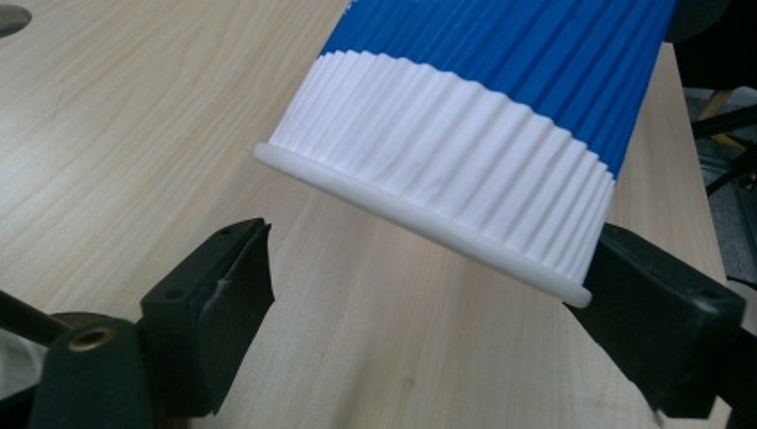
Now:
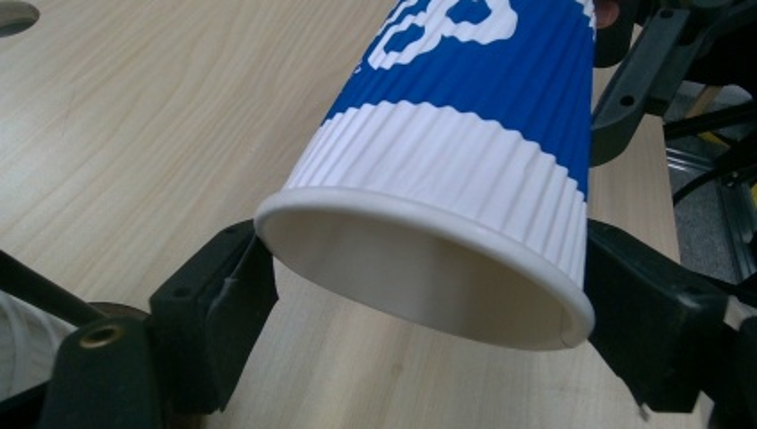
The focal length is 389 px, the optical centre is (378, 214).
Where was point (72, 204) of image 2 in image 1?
[54, 207]
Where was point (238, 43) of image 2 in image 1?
[235, 41]
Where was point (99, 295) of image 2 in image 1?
[77, 304]
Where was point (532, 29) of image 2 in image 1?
out of view
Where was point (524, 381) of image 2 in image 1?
[553, 396]
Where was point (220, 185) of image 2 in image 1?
[213, 184]
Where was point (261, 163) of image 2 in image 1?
[258, 161]
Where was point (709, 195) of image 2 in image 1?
[727, 198]
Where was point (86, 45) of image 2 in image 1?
[78, 46]
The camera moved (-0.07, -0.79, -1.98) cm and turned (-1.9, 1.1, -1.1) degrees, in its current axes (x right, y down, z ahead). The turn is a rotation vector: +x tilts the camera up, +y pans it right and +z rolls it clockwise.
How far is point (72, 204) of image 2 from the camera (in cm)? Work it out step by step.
In image 1: (54, 207)
Lens distortion: small
Without the rotation = (54, 207) rotated by (1.9, -1.1, 1.1) degrees = (41, 187)
Disparity in x = 41 - 72 = -31 px
Pixels from centre = 41 - 378 = -337 px
Depth = (focal length · move right - pixels from centre · move ahead) / disparity = (389 · (-0.07) - (-337) · (-1.98)) / (-31) = (-27.23 - 667.26) / (-31) = -694.49 / (-31) = 22.4 cm
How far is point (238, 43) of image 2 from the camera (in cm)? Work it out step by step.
In image 1: (235, 41)
Lens distortion: small
Without the rotation = (235, 41) rotated by (1.9, -1.1, 1.1) degrees = (228, 21)
Disparity in y = 21 - 43 = -22 px
Pixels from centre = 21 - 214 = -193 px
Depth = (focal length · move down - pixels from centre · move ahead) / disparity = (389 · (-0.79) - (-193) · (-1.98)) / (-22) = (-307.31 - 382.14) / (-22) = -689.45 / (-22) = 31.3 cm
